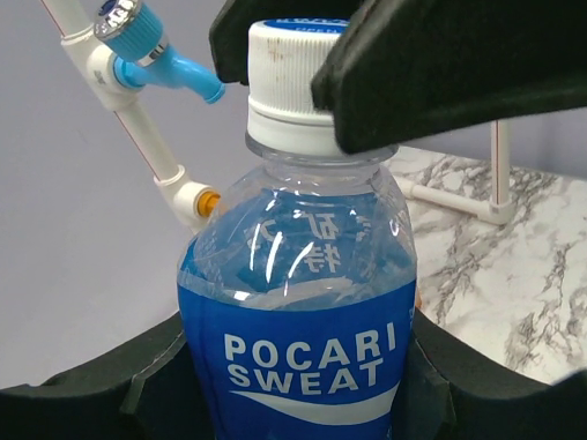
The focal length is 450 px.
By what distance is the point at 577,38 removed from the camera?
73 mm

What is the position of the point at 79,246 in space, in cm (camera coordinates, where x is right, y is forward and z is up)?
(-29.9, 65.3, -3.8)

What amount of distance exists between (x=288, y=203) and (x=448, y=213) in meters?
0.74

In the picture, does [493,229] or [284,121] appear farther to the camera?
[493,229]

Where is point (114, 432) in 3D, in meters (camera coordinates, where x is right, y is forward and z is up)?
(-0.025, 0.063, -0.030)

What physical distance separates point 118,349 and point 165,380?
17 millimetres

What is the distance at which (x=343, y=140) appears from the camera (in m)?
0.07

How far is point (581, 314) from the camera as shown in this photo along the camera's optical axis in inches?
22.37

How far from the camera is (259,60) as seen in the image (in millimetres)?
83

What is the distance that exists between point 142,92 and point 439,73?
2.185 ft

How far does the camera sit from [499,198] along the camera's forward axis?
68.2 centimetres

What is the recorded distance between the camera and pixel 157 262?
2.483 feet

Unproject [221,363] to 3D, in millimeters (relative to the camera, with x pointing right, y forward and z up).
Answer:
(-15, 93, -29)

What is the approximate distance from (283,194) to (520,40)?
0.05 m

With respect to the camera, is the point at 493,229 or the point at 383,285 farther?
the point at 493,229

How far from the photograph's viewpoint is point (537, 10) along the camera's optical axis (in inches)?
2.68

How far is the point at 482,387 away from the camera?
0.06 metres

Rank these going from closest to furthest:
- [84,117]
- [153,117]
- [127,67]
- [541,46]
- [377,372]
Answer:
[541,46] < [377,372] < [127,67] < [84,117] < [153,117]

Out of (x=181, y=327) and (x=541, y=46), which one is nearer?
(x=541, y=46)

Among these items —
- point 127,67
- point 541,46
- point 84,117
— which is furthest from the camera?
point 84,117

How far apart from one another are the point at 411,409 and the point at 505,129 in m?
0.60

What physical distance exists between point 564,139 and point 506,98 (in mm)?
839

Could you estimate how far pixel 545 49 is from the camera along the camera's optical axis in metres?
0.07
